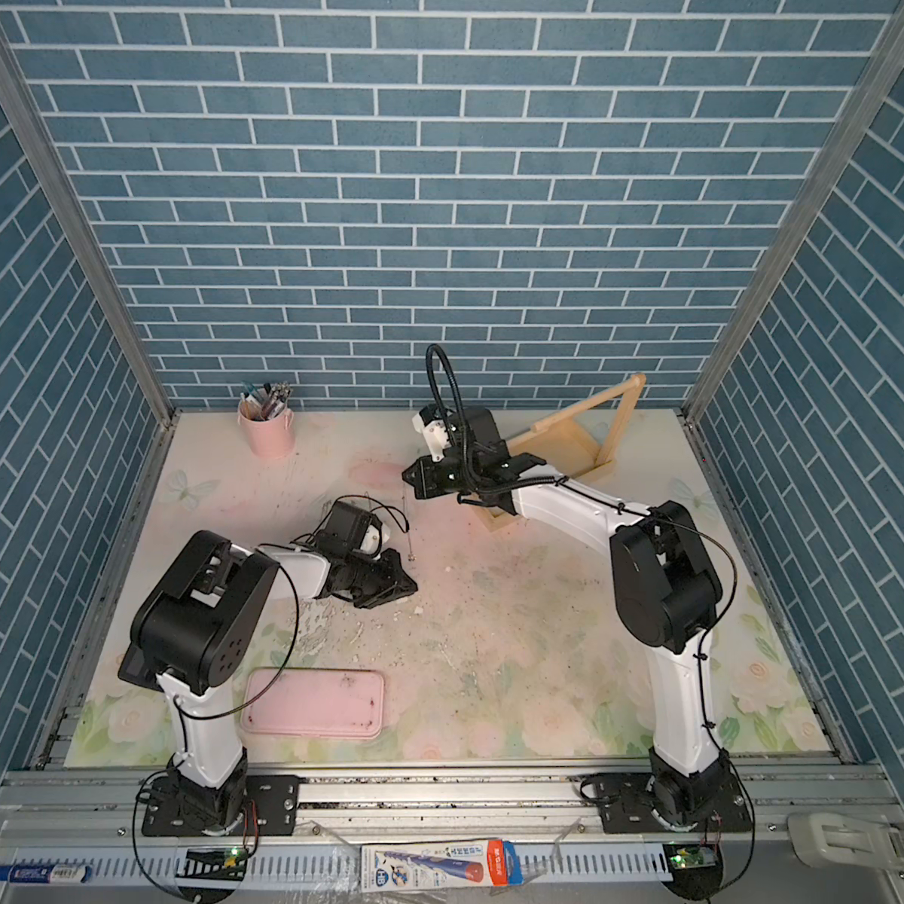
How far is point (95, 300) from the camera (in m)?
1.012
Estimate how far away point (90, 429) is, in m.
0.981
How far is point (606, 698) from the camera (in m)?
0.850
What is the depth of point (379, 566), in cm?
87.6
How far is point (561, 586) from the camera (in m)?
0.974
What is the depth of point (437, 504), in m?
1.077
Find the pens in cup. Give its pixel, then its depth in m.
(270, 400), 1.020 m
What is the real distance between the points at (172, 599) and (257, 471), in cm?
61.9
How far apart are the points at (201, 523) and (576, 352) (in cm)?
82.6
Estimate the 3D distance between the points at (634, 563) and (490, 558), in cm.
47.3
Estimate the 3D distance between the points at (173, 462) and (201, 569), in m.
0.685
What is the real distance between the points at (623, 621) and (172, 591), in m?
0.466
